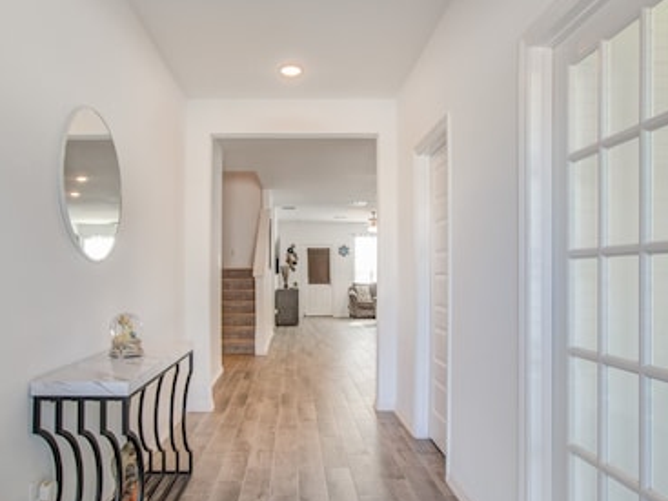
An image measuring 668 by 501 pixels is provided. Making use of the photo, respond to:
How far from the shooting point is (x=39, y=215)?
1662mm

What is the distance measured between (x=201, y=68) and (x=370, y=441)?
2.80 m

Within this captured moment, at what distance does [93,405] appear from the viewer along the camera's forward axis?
6.55ft

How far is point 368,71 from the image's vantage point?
146 inches

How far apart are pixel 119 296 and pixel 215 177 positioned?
2.48 m

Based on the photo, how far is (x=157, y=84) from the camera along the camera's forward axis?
10.7ft

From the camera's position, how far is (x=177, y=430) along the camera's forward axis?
3.40 metres

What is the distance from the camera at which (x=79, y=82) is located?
2034mm

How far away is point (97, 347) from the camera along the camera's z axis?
2120 millimetres

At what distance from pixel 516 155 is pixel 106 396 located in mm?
1676

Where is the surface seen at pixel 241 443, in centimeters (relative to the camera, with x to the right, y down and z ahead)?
(-62, 128, 326)

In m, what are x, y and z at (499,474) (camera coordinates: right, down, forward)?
(0.65, 0.89, 2.05)

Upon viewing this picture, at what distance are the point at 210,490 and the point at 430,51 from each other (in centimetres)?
281

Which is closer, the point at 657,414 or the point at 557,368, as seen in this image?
the point at 657,414

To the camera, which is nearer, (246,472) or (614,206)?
(614,206)

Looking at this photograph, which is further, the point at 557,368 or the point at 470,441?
the point at 470,441

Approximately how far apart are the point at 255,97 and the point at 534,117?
2.72 m

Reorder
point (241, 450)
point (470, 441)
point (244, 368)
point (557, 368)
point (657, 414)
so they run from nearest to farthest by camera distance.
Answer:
point (657, 414) < point (557, 368) < point (470, 441) < point (241, 450) < point (244, 368)

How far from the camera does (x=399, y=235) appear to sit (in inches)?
158

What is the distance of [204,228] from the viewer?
4110mm

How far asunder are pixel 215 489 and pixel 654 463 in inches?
78.4

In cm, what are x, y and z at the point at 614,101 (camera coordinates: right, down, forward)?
(79, -42, 157)

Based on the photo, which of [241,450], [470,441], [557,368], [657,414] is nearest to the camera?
[657,414]
